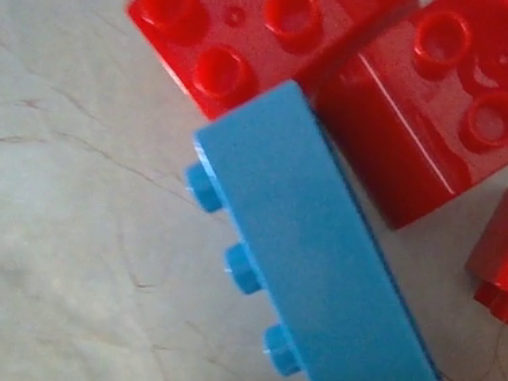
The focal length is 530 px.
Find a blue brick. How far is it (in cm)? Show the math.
Position in the image: (320, 280)
Edge pixels: (275, 307), (383, 257)
Size in the image = √((383 − 275)² + (307 − 257)²) = 119 px
True size ≈ 1.9 cm
Distance = focal length × true size ÷ size in the image = 530 × 1.9 ÷ 119 = 8.5 cm
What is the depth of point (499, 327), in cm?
11.2
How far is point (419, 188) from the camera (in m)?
0.094
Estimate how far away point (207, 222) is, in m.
0.119
